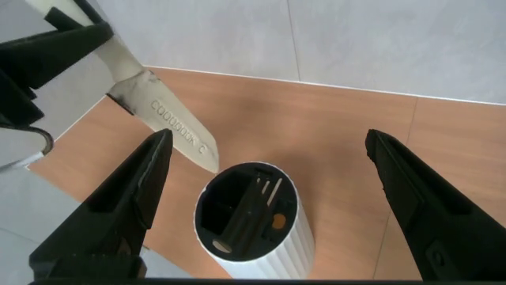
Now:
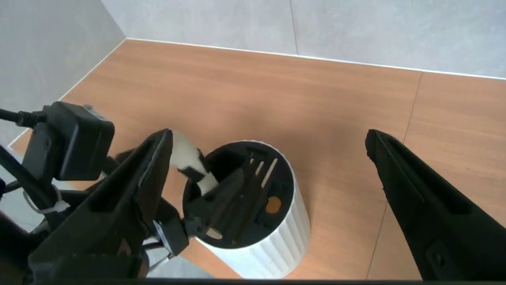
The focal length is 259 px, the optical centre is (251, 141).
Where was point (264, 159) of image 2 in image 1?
[270, 179]
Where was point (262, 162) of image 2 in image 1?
[268, 182]
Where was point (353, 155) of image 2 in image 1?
[354, 176]
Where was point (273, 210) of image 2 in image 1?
[278, 226]
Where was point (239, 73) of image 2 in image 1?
[245, 97]
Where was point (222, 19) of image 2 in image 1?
[229, 48]
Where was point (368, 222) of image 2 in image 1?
[370, 241]
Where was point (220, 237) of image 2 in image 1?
[230, 250]
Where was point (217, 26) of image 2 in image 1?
[224, 55]
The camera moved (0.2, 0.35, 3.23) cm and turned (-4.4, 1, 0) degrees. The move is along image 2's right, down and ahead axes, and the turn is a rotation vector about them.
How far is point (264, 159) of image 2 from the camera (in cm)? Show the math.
In image 1: (270, 179)
Lens distortion: small
Without the rotation = (270, 179) rotated by (4.4, -1, 0) degrees = (265, 159)
Shift in x = 265 - 264 = 1 px, too small to triangulate
Depth ~ 33.9 cm
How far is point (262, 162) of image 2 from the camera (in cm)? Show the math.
In image 1: (268, 182)
Lens distortion: small
Without the rotation = (268, 182) rotated by (4.4, -1, 0) degrees = (263, 162)
Shift in x = 263 - 262 = 1 px, too small to triangulate
Depth ~ 33.8 cm
